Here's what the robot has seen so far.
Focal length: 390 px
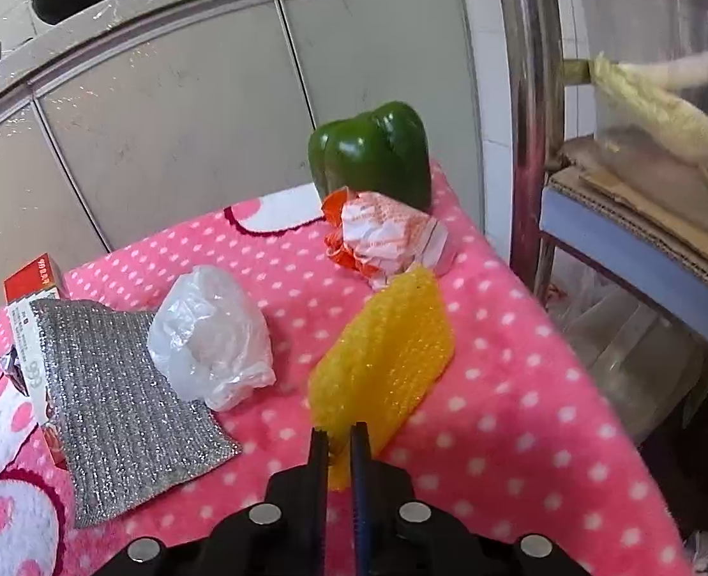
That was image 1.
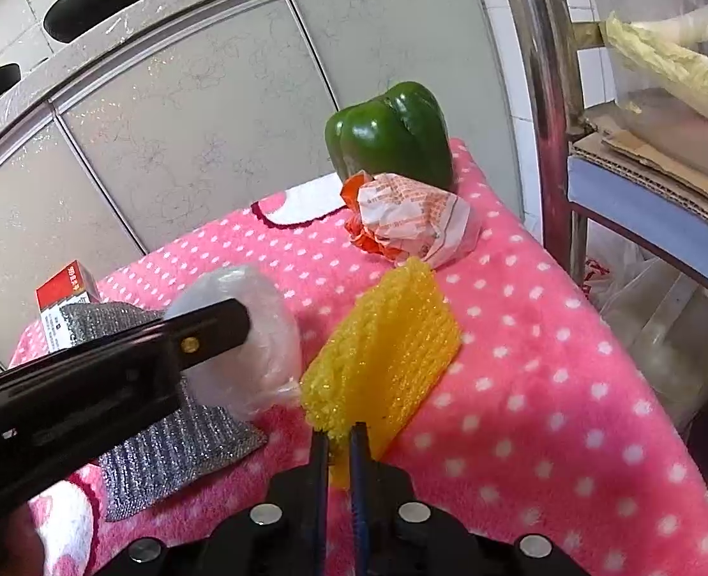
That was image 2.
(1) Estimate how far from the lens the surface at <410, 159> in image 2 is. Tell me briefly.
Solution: 21.9cm, roughly.
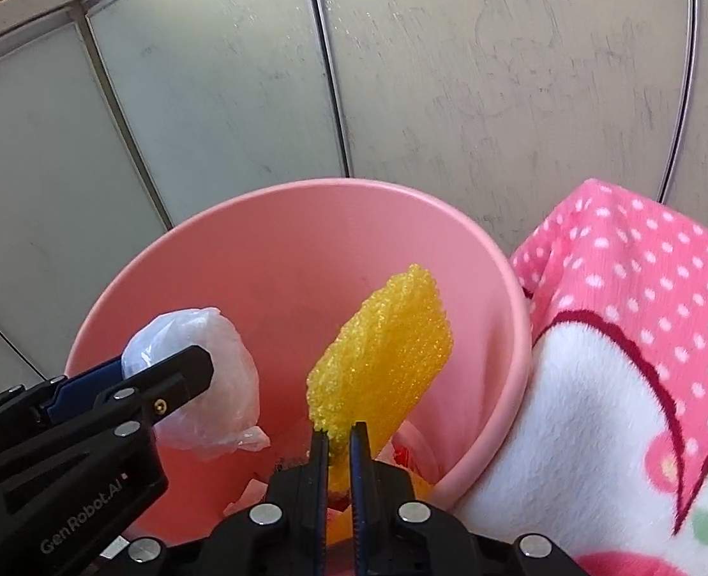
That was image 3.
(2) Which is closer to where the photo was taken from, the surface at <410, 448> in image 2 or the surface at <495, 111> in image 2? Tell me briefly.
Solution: Closer: the surface at <410, 448> in image 2
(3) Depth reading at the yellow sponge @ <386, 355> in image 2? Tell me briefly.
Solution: Somewhere near 13.1cm.
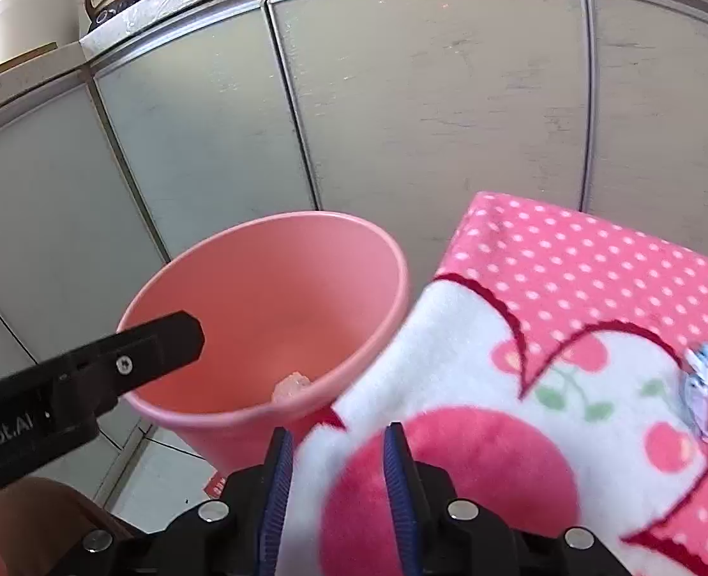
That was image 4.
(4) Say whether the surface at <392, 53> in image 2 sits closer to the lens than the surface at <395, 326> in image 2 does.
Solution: No.
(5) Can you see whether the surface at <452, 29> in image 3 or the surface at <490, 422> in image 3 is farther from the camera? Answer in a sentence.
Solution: The surface at <452, 29> in image 3 is deeper.
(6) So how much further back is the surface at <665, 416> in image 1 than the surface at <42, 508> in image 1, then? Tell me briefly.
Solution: Roughly 12.8cm farther from the camera.
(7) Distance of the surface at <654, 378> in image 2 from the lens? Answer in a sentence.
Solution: It's about 23.6cm away.
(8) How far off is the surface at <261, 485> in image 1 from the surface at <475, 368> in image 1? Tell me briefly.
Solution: Best guess: 10.6cm.
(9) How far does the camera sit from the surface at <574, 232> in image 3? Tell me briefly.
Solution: Maybe 20.1cm.
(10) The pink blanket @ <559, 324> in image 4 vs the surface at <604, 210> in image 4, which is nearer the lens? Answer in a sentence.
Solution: The pink blanket @ <559, 324> in image 4 sits closer.
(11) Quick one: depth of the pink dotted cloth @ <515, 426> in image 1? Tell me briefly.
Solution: Approximately 13.9cm.
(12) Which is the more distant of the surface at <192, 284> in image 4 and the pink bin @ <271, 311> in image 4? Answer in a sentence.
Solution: That would be the pink bin @ <271, 311> in image 4.
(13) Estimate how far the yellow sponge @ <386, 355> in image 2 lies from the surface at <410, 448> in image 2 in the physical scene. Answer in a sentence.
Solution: It comes to 3.9cm.
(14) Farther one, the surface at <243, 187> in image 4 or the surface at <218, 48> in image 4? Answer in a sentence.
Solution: It's the surface at <243, 187> in image 4.
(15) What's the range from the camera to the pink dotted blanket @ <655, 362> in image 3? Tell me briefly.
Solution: 12.4cm, roughly.
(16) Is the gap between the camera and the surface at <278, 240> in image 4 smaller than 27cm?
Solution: No.
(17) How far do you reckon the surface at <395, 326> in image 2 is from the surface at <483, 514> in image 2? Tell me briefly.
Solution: Roughly 7.1cm.
